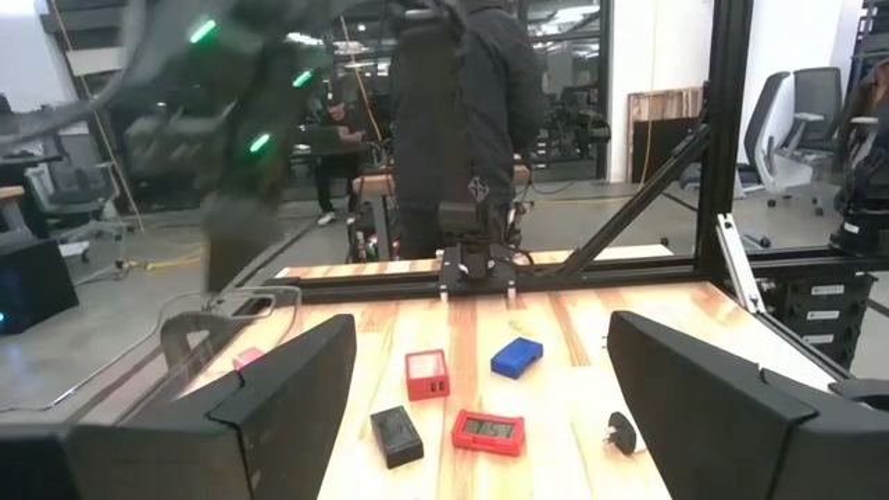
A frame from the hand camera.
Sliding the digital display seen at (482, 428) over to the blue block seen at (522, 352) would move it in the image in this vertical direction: up.
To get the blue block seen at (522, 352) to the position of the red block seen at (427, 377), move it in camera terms 0.112 metres to the left, 0.017 metres down and 0.047 metres back.
